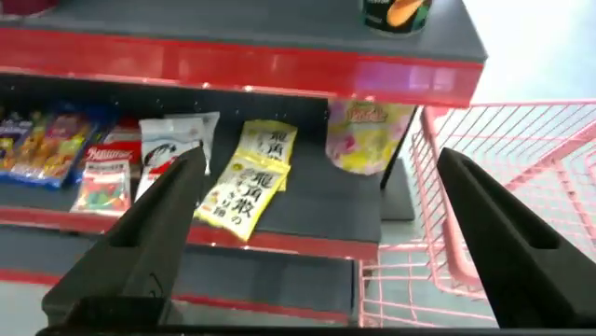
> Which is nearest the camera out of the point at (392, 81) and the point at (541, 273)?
the point at (541, 273)
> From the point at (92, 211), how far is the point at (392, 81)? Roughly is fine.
635 millimetres
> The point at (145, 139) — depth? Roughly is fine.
672 millimetres
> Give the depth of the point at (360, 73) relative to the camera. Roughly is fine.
266 millimetres
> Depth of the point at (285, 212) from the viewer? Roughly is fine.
639 millimetres
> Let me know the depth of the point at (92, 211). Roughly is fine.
624 millimetres
